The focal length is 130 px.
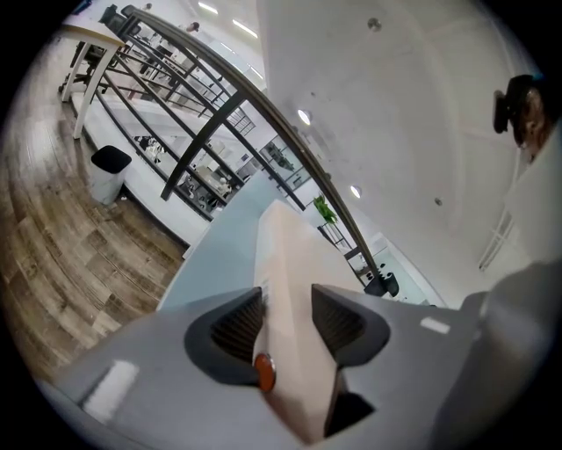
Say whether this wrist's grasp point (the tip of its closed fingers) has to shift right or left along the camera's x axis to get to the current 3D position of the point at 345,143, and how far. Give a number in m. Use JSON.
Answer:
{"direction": "right", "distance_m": 2.063}

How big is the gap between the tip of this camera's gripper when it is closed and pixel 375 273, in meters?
1.56

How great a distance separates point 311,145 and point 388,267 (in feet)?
19.48

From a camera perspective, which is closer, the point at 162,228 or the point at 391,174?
the point at 162,228

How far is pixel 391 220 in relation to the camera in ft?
12.27

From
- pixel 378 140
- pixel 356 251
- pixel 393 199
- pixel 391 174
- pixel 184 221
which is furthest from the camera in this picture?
pixel 393 199

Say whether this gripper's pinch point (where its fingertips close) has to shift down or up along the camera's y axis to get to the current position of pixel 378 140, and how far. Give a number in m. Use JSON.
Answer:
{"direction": "up", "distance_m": 2.189}

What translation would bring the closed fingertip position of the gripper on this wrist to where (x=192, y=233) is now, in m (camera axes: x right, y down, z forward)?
(-0.634, 0.021, 0.709)

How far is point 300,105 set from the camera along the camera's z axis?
372.6 centimetres

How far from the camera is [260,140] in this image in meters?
5.46

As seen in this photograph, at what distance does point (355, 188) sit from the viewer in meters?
4.51

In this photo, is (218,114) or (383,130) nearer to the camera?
(218,114)

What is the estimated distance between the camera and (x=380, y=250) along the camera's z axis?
4218 mm

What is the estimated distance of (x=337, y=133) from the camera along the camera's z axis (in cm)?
363.2

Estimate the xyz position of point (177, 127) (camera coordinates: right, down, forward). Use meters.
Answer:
(-1.774, -1.613, 1.595)

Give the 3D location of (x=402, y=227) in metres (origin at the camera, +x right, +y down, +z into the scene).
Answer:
(3.868, 0.144, 3.382)

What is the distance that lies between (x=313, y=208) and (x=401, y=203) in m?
4.45

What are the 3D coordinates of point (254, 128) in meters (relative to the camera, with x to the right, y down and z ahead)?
(-1.263, -4.227, 5.134)

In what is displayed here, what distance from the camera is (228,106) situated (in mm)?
508

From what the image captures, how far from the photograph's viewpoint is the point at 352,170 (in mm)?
4351

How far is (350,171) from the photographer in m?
4.51

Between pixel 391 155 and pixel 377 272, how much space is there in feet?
10.59

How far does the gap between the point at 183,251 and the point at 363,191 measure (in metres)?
5.60

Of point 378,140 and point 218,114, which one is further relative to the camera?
point 378,140

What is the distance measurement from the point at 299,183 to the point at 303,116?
3.62 m

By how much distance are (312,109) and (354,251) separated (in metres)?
4.72

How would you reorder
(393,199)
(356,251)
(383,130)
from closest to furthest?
(356,251), (383,130), (393,199)
